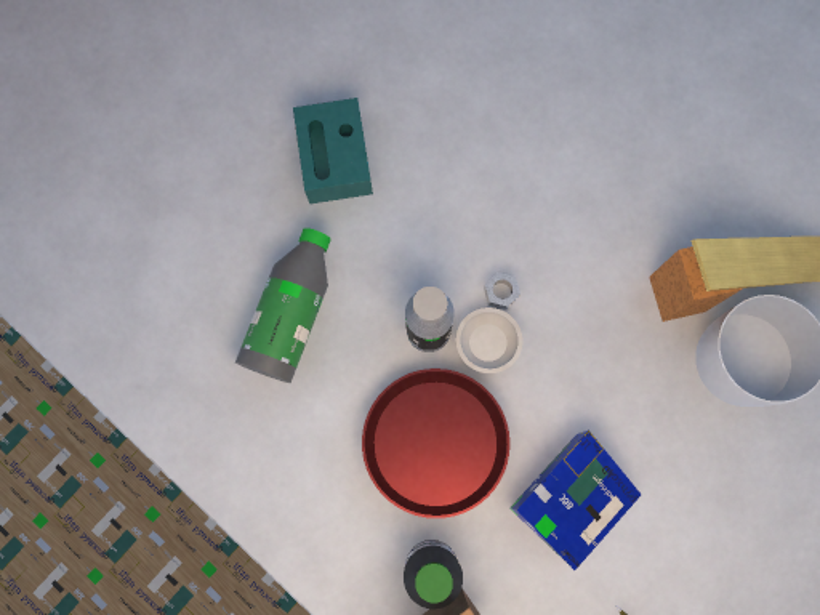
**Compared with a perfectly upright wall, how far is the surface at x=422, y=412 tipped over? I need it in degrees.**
90°

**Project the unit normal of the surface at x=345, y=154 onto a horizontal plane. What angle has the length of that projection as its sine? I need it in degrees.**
0°

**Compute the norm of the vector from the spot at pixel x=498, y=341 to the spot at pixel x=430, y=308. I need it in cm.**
15cm

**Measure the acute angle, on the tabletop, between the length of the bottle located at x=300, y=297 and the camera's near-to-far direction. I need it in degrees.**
23°

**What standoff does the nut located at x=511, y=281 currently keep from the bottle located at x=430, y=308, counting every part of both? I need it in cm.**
4cm

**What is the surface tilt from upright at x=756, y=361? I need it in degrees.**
90°

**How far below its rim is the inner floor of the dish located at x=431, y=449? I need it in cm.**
2cm

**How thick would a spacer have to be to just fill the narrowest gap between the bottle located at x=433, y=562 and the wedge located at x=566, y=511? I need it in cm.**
7cm

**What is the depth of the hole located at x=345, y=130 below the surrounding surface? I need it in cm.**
2cm

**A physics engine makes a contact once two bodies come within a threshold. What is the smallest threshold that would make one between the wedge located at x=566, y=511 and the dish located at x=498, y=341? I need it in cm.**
9cm

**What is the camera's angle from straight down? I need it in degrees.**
12°

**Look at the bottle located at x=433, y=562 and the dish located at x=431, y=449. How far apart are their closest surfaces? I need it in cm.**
2cm

